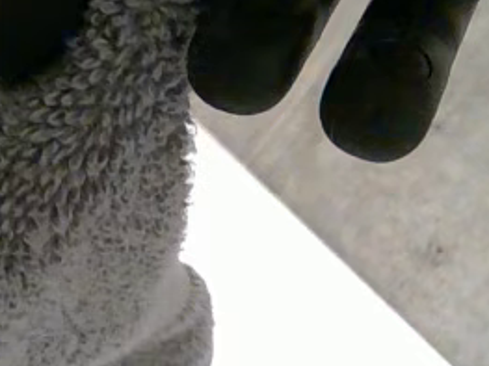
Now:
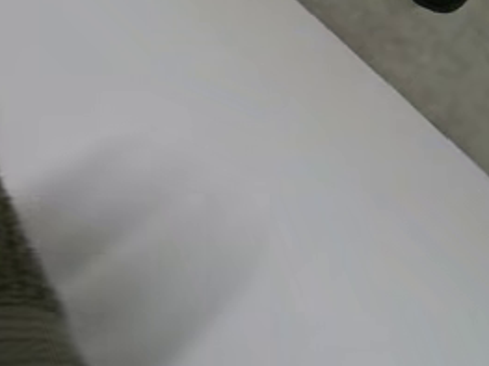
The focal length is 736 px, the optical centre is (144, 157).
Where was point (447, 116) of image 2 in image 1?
out of view
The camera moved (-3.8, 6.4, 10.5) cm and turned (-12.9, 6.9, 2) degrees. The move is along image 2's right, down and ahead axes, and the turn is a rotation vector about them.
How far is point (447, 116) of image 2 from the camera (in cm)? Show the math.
Match in image 1: out of view, so can't triangulate
Depth by eye ≈ 64.1 cm
